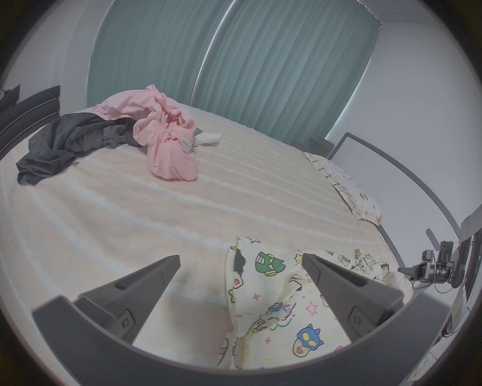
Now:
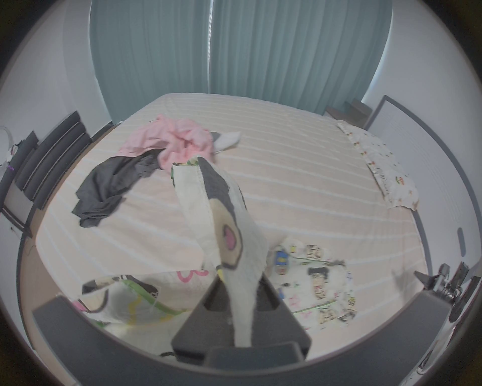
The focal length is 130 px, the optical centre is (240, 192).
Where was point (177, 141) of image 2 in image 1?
[161, 113]
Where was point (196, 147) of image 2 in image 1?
[181, 123]
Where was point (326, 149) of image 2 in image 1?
[297, 167]
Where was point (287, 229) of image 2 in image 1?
[276, 223]
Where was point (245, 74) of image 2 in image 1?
[227, 98]
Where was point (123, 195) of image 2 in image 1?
[77, 159]
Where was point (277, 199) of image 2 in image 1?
[261, 195]
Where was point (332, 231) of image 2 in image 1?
[318, 231]
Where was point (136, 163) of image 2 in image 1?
[106, 126]
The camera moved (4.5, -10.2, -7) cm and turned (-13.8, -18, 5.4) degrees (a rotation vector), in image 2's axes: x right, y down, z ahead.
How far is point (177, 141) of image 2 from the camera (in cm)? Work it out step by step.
Same point in image 1: (161, 113)
Lens distortion: too large to triangulate
Depth ≈ 32.5 cm
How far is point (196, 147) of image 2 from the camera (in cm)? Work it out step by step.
Same point in image 1: (181, 123)
Lens distortion: too large to triangulate
Depth ≈ 33.5 cm
